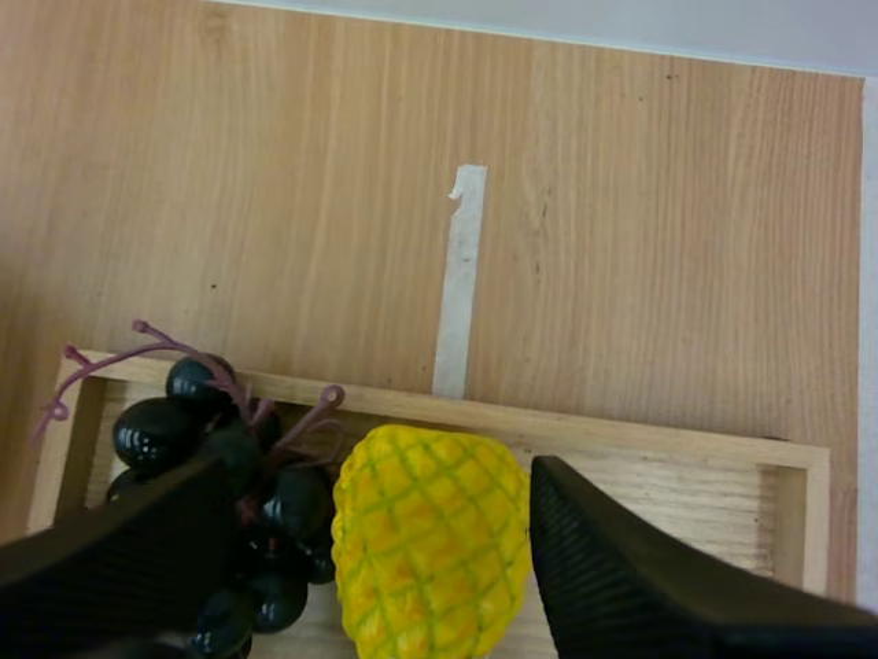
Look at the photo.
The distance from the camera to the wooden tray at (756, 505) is 0.191 meters.
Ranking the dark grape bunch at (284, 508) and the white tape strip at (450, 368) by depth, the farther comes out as the white tape strip.
